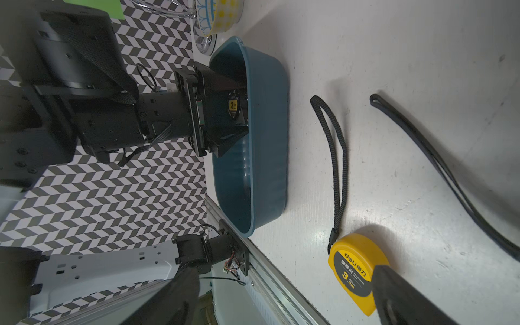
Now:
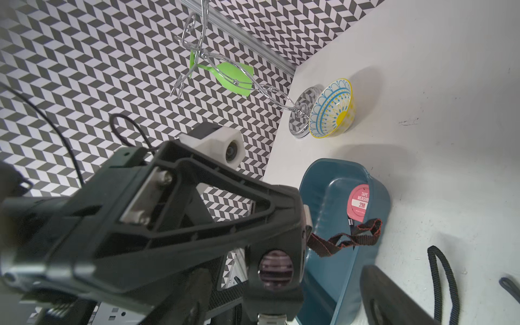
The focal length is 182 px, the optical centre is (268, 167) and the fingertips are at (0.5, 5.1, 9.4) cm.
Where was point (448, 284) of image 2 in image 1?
[335, 131]
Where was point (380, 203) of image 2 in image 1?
[268, 77]
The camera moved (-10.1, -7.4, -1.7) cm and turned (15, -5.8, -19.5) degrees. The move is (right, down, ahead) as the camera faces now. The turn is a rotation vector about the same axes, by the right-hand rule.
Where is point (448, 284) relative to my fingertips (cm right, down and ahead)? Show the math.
Same point in image 1: (335, 131)
Lens distortion: small
Corrected for the turn = (335, 131) rotated by (-15, 5.8, 19.5) degrees = (357, 206)
Shift in x = 357 - 448 = -91 px
Pixels from centre = 357 - 268 = 89 px
Depth = (focal length × move right - pixels from centre × move ahead) / shift = (182 × (-10.1) - 89 × (-1.7)) / (-91) = (-1838.2 - (-151.3)) / (-91) = -1686.9 / (-91) = 18.5 cm
Right of the camera ≈ 18.3 cm
Down from the camera ≈ 11.1 cm
Offset = (right, down, depth) - fingertips = (18.3, 11.1, 18.5) - (0.5, 5.1, 9.4) = (17.8, 6.0, 9.1) cm
Between the fingers? no
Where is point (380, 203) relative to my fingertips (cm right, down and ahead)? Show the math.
Same point in image 1: (268, 77)
Lens distortion: small
Corrected for the turn = (268, 77) rotated by (-15, 5.8, 19.5) degrees = (306, 137)
Shift in x = 306 - 380 = -74 px
Pixels from centre = 306 - 268 = 38 px
Depth = (focal length × move right - pixels from centre × move ahead) / shift = (182 × (-10.1) - 38 × (-1.7)) / (-74) = (-1838.2 - (-64.6)) / (-74) = -1773.6 / (-74) = 24.0 cm
Right of the camera ≈ 14.7 cm
Down from the camera ≈ 4.4 cm
Offset = (right, down, depth) - fingertips = (14.7, 4.4, 24.0) - (0.5, 5.1, 9.4) = (14.2, -0.7, 14.6) cm
Between the fingers? no
